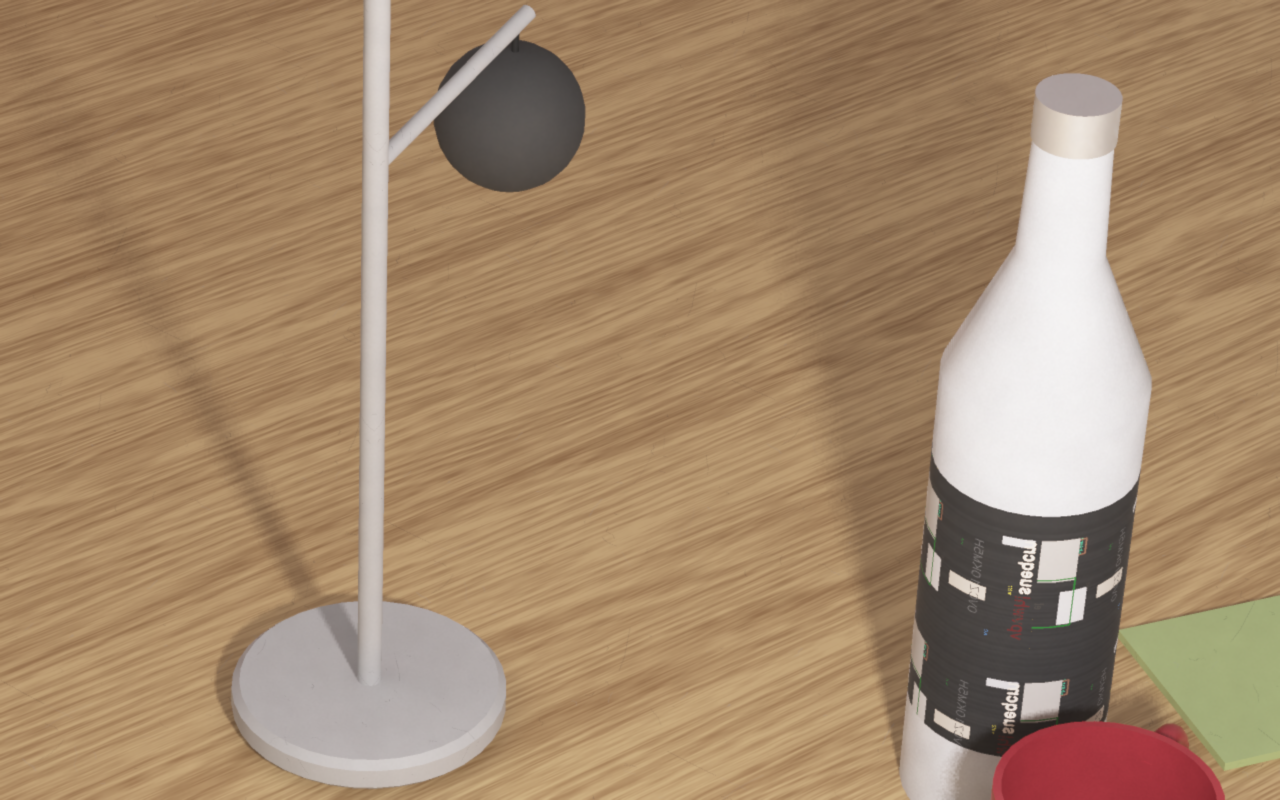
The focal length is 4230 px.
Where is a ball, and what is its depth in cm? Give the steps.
Pixel: (513, 120)
Edges: (465, 177), (571, 71)
Size in pixels = sqrt((571 - 465)^2 + (177 - 71)^2) = 150 px
Real size: about 5.6 cm
Distance from the camera = focal length * real size / size in pixels = 4230 * 5.6 / 150 = 157.9 cm
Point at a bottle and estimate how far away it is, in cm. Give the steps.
Pixel: (1030, 473)
Edges: (934, 430), (1142, 452)
Size in pixels = sqrt((1142 - 934)^2 + (452 - 430)^2) = 209 px
Real size: about 7.5 cm
Distance from the camera = focal length * real size / size in pixels = 4230 * 7.5 / 209 = 151.8 cm
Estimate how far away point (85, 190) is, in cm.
194.7
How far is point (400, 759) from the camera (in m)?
1.591
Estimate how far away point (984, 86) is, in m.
2.066
